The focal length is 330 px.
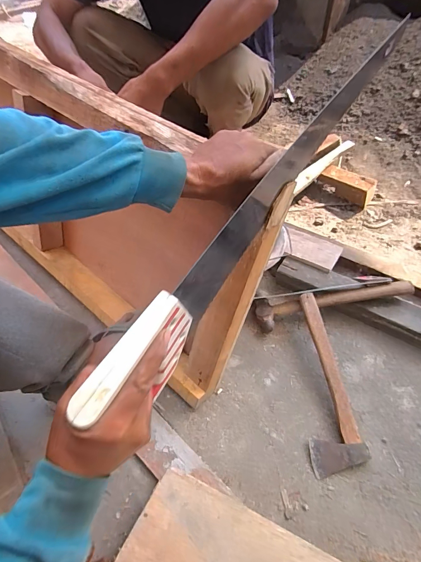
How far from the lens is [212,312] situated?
50.8 centimetres

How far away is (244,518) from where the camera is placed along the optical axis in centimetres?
45.2

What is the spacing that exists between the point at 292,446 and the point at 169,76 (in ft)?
2.37

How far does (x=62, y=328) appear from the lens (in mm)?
509

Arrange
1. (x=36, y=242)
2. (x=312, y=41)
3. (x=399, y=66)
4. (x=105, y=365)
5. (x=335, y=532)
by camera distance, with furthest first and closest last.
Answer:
(x=312, y=41)
(x=399, y=66)
(x=36, y=242)
(x=335, y=532)
(x=105, y=365)

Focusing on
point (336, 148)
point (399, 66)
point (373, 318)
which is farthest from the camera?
point (399, 66)

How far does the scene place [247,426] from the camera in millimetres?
601

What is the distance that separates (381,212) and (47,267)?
94.0 centimetres

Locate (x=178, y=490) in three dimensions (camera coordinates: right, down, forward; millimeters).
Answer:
(-46, 302, 468)

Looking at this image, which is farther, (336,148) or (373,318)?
(336,148)

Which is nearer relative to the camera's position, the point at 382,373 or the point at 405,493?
the point at 405,493

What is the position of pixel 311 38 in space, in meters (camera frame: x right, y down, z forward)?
(0.378, -0.905, 1.269)

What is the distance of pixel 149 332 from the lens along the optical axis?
0.28 metres

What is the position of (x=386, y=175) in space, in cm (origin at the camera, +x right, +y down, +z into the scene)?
(56.4, -33.7, 106.9)

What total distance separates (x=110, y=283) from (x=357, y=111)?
1020mm

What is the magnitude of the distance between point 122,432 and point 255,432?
1.314ft

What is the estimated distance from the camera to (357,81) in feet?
1.20

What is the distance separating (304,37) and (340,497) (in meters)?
1.48

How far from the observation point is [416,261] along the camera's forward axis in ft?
2.89

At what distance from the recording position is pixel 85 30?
0.83m

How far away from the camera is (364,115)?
3.748 ft

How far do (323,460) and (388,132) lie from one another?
1.05 meters

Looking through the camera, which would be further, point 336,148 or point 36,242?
point 336,148
